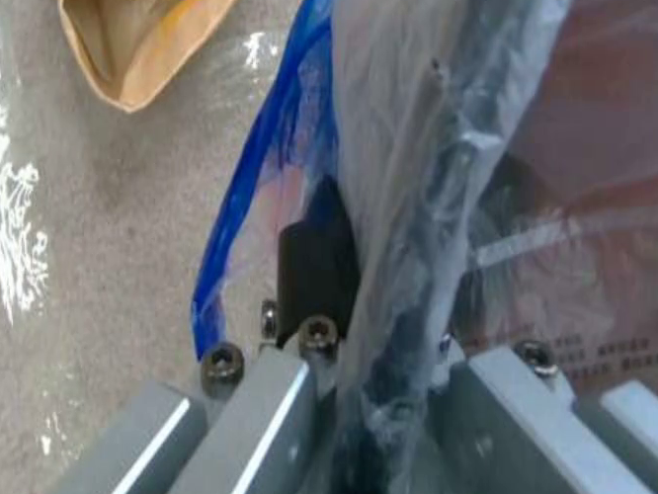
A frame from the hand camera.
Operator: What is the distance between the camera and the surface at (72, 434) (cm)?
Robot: Around 38.6 centimetres.
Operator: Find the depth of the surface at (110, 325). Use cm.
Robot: About 39.1 centimetres from the camera.
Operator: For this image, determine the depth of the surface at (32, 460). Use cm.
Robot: It's roughly 37.7 centimetres from the lens.
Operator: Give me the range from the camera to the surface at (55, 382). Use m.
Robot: About 0.379 metres.
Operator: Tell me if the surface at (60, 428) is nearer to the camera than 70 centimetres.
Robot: Yes
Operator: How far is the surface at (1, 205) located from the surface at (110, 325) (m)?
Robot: My estimate is 0.109 metres.
